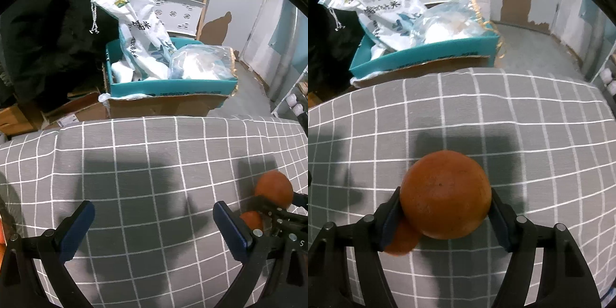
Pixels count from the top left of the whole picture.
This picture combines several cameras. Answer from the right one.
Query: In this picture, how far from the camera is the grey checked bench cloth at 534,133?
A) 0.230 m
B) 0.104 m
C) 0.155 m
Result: C
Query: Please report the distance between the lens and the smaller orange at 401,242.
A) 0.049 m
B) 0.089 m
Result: B
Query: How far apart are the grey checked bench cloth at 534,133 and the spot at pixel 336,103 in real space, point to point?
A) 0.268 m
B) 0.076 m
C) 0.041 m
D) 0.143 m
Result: A
